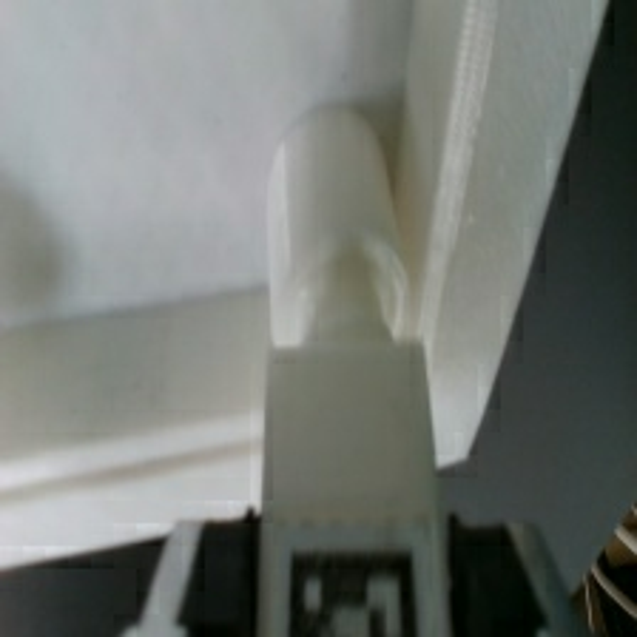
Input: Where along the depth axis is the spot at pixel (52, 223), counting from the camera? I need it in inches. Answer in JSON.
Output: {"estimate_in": 4.5}
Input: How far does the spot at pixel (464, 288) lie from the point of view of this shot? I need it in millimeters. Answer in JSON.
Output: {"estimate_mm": 109}
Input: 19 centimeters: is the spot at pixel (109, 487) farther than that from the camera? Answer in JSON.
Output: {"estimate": false}
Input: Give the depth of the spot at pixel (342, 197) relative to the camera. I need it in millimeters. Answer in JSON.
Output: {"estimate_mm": 102}
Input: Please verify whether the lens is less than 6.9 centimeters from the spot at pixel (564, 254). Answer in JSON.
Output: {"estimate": false}
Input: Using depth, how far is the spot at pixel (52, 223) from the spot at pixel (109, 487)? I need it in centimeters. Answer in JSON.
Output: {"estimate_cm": 4.2}
